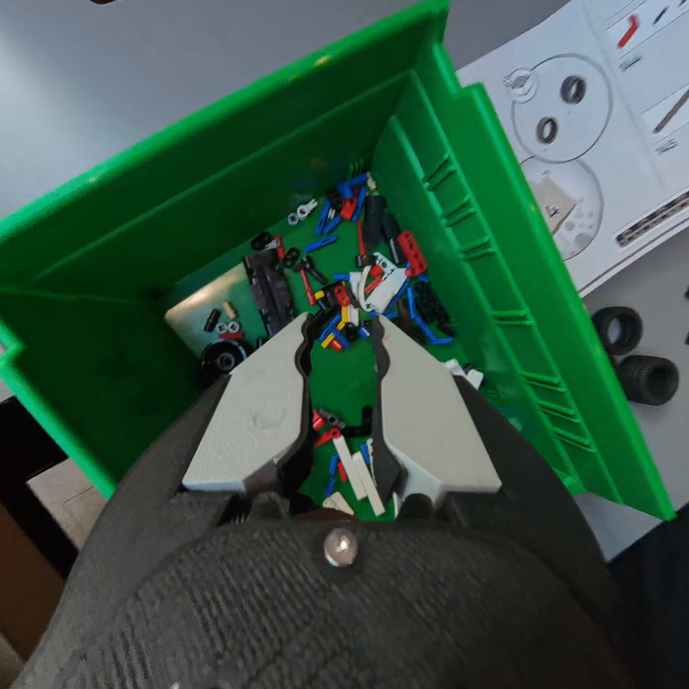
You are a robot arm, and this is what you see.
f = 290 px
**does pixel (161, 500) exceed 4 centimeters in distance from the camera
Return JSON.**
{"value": true}

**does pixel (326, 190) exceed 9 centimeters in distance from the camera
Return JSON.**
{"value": true}

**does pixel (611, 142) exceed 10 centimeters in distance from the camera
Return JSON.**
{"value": true}

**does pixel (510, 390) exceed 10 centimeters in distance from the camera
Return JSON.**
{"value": true}

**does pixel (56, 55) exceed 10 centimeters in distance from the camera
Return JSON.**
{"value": true}

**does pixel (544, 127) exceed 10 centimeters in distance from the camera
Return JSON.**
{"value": true}

